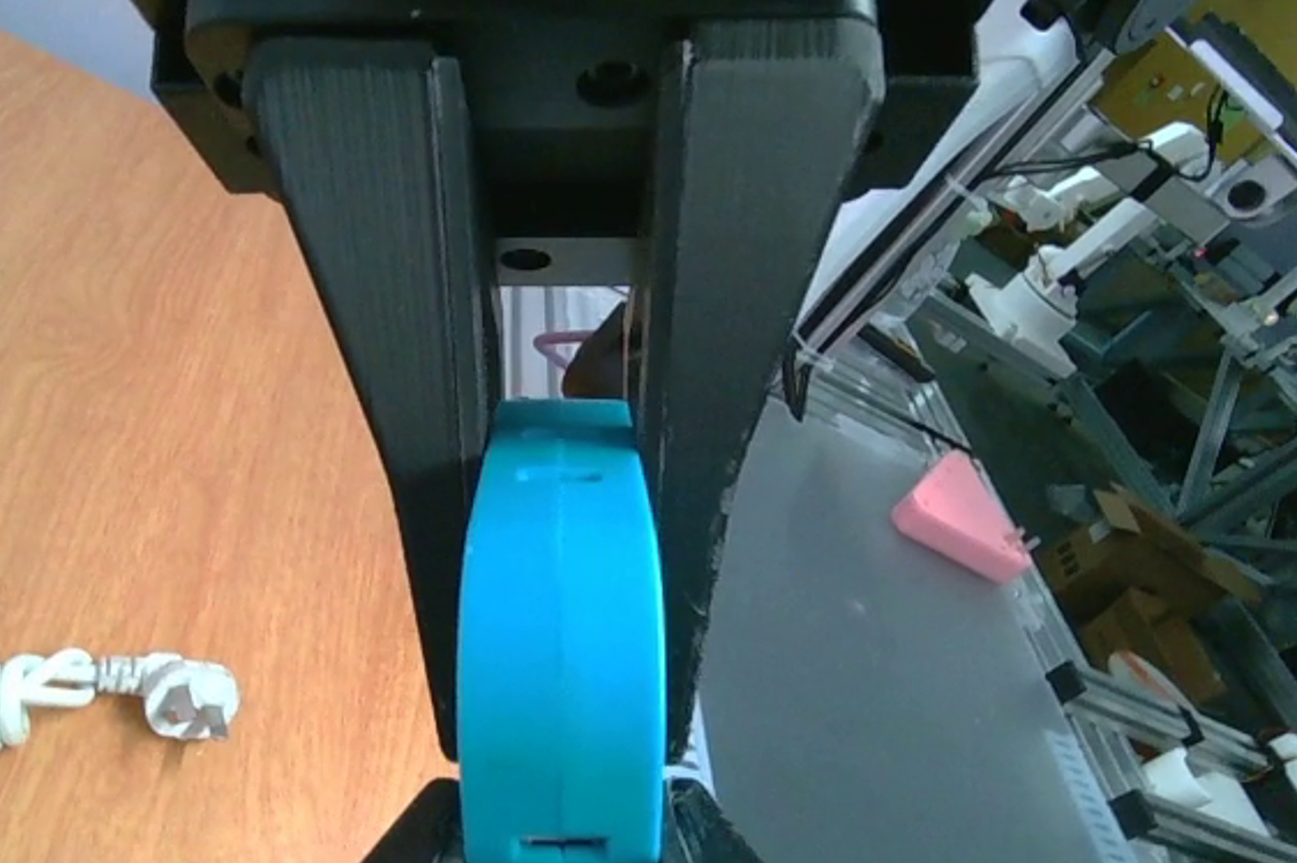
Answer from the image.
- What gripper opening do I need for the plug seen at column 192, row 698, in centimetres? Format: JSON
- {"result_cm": 3.4}
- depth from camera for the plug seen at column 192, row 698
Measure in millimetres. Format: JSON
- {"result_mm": 329}
